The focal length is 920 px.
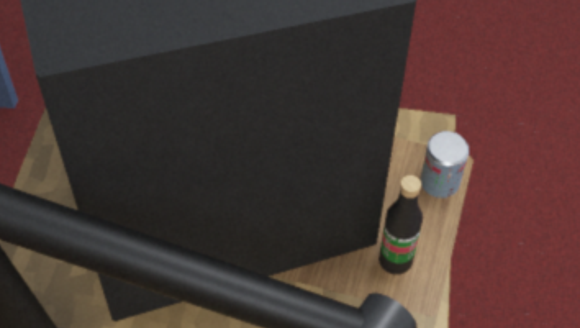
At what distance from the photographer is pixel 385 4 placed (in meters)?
1.109

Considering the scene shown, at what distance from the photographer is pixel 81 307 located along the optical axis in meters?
1.530

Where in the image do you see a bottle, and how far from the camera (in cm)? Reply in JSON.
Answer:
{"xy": [402, 228], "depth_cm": 144.3}

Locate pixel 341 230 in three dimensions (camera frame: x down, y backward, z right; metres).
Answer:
(0.109, -1.513, 0.085)

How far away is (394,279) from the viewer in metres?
1.554

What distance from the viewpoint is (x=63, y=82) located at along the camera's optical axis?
1.052 metres

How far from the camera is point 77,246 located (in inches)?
42.40

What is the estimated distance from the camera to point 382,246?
1525mm

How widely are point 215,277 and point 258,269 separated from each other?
44.3 cm

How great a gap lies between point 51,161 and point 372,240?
581mm

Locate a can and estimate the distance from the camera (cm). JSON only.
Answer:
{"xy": [444, 164], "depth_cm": 156.1}

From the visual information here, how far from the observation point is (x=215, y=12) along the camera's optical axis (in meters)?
1.095

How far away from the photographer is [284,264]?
1544 millimetres

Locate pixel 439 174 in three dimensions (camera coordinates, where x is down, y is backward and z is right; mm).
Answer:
(20, -1588, 261)
